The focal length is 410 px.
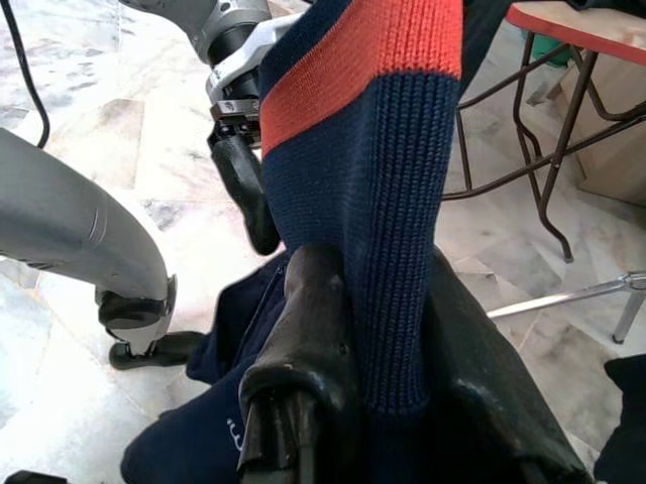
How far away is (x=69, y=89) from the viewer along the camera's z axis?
1152 mm

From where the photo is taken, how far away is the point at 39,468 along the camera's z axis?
70.5cm

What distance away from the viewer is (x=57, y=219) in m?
0.325

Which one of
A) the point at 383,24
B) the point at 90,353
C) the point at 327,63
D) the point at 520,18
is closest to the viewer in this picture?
the point at 383,24

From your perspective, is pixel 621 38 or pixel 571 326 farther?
pixel 571 326

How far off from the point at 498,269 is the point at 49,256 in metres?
1.116

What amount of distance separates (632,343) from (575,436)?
14.95 inches

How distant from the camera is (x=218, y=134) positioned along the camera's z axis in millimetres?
236

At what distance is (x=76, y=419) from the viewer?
29.66 inches

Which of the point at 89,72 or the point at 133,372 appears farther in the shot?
the point at 89,72

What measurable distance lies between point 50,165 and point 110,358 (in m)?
0.602

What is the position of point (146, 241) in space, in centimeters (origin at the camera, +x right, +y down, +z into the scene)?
(-19.2, 0.5, 43.8)

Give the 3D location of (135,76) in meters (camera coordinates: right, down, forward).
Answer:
(-0.580, -0.496, 1.247)

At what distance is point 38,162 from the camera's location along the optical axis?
31.1 centimetres

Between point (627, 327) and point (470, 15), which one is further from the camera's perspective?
point (627, 327)

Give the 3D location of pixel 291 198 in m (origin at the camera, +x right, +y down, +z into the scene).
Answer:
(-0.010, -0.012, 0.123)

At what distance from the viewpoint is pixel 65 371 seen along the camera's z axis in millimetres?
790

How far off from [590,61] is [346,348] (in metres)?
1.125

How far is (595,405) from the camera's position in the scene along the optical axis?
1024mm

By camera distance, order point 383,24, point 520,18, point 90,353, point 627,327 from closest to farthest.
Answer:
point 383,24 < point 520,18 < point 90,353 < point 627,327

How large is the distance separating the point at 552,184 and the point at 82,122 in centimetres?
126.7

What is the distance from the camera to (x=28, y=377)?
30.32 inches

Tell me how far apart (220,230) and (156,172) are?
24.1cm
